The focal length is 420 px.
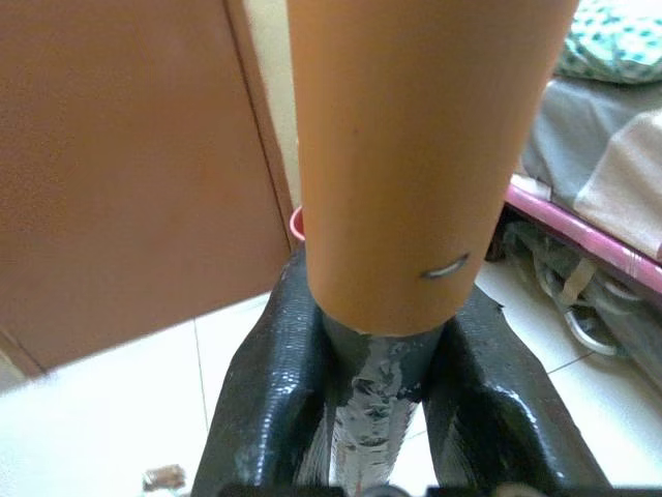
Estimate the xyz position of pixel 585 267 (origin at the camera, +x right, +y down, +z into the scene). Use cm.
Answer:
(53.1, 3.9, 87.9)

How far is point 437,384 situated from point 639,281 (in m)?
0.833

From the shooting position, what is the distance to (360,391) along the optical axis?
0.237 ft

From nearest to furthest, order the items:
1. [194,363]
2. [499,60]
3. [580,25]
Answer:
[499,60] < [580,25] < [194,363]

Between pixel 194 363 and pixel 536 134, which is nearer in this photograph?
pixel 536 134

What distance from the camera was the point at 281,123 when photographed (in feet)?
3.460

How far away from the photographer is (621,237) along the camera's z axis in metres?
0.747

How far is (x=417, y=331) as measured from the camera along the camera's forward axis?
0.062 metres

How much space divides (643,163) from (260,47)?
792 mm

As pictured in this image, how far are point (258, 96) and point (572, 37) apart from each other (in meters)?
0.659

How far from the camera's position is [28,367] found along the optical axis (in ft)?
3.843

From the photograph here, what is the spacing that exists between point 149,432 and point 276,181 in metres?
0.697

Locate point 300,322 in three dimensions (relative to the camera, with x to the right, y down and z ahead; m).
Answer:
(-0.005, 0.012, 0.066)

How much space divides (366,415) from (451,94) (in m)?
0.056

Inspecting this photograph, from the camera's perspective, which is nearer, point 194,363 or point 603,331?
point 603,331

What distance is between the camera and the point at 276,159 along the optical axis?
1.099 meters

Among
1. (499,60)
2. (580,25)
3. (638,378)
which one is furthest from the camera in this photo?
(638,378)

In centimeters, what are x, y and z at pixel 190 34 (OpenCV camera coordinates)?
(-30.6, -45.9, 89.7)

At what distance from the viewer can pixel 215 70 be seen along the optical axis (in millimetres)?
945

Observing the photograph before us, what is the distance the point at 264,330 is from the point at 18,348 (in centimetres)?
138.0

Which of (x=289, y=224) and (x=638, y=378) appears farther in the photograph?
(x=289, y=224)

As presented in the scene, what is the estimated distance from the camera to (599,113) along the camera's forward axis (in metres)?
0.735

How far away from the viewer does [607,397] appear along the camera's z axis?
2.928 feet
